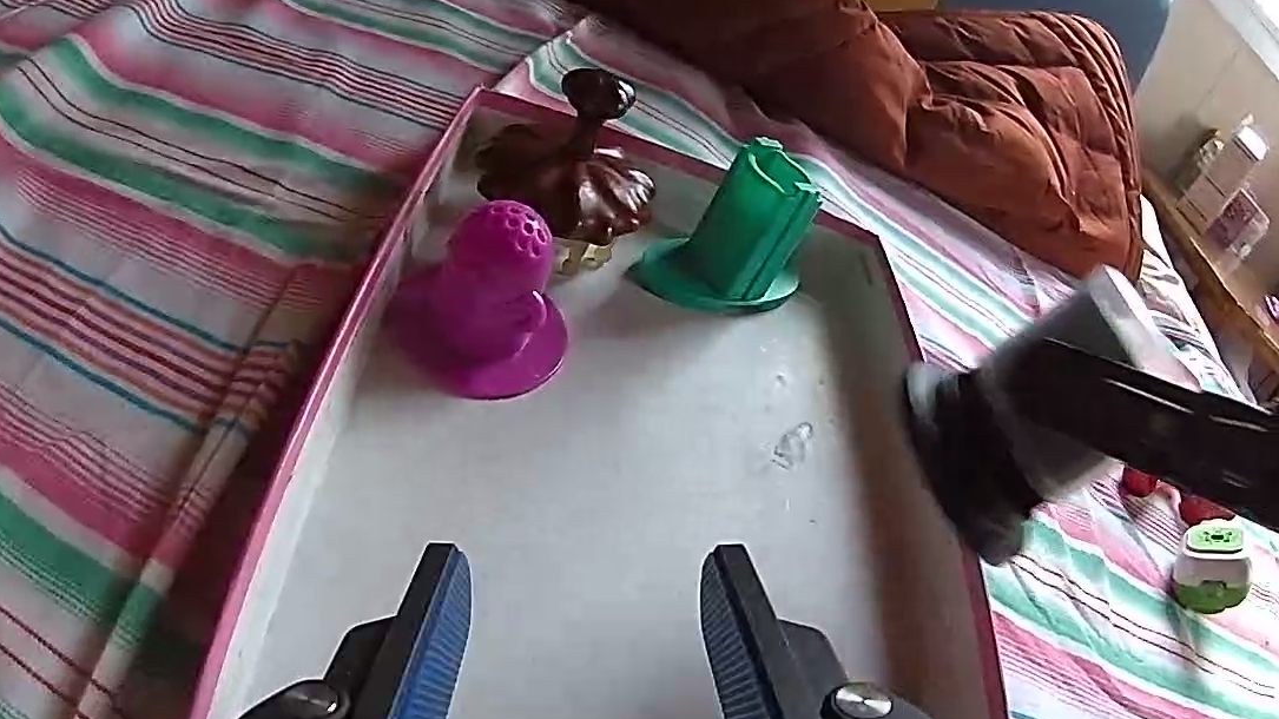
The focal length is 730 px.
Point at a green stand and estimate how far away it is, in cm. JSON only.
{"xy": [733, 265], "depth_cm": 26.2}
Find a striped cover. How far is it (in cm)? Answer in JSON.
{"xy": [66, 159], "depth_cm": 22.0}
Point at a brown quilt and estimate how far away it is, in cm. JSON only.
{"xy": [1002, 111], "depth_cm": 46.5}
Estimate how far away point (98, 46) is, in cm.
26.0
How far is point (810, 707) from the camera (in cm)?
7.7
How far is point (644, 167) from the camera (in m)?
0.29
